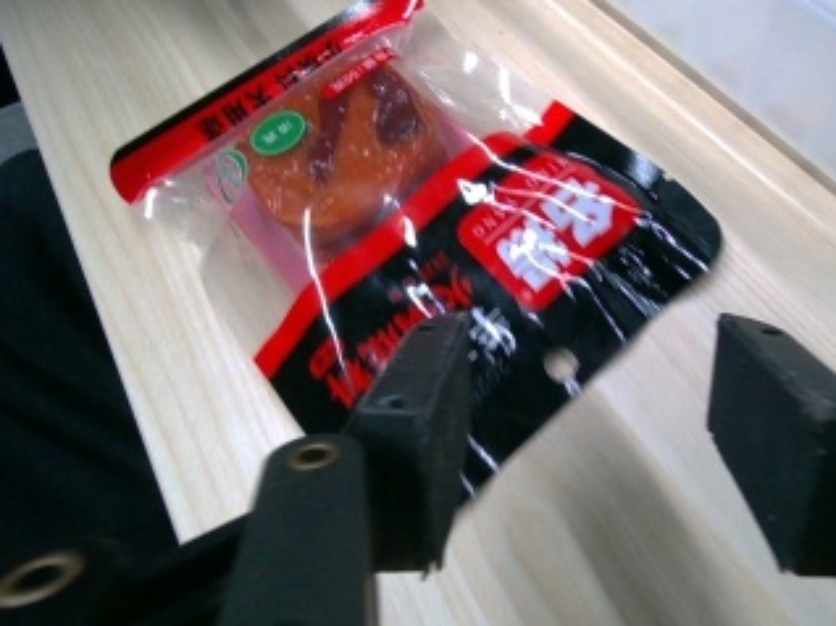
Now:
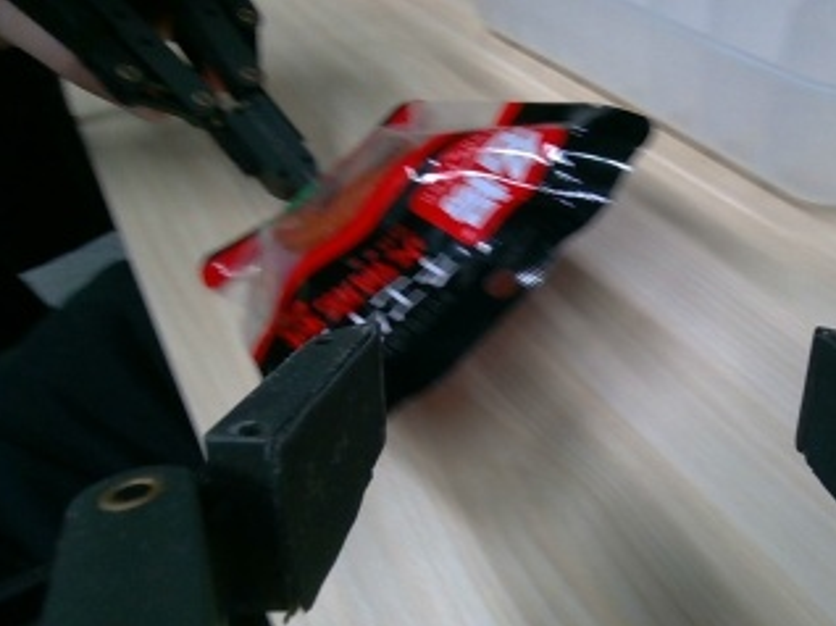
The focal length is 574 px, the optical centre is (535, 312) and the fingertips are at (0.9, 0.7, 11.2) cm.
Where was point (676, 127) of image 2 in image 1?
[713, 81]
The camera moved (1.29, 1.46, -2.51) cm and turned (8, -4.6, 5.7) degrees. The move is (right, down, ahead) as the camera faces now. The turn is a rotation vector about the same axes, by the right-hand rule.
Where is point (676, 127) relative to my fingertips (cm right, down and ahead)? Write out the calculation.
In image 1: (713, 81)
Lens distortion: small
Corrected for the turn = (713, 81) rotated by (-8, 4.6, -5.7) degrees = (735, 147)
Disparity in x = 735 - 676 = 59 px
Pixels from centre = 735 - 535 = 200 px
Depth = (focal length * move right - pixels from centre * move ahead) / disparity = (574 * 1.29 - 200 * (-2.51)) / 59 = (740.46 - (-502)) / 59 = 1242.46 / 59 = 21.1 cm
Right of the camera = (x - centre x) * depth / focal length = (676 - 535) * 21.1 / 574 = 5.2 cm
Down from the camera = (y - centre y) * depth / focal length = (127 - 312) * 21.1 / 574 = -6.8 cm
From the fingertips = (right, down, depth) - fingertips = (5.2, -6.8, 21.1) - (0.9, 0.7, 11.2) = (4.3, -7.5, 9.9) cm
Between the fingers? no
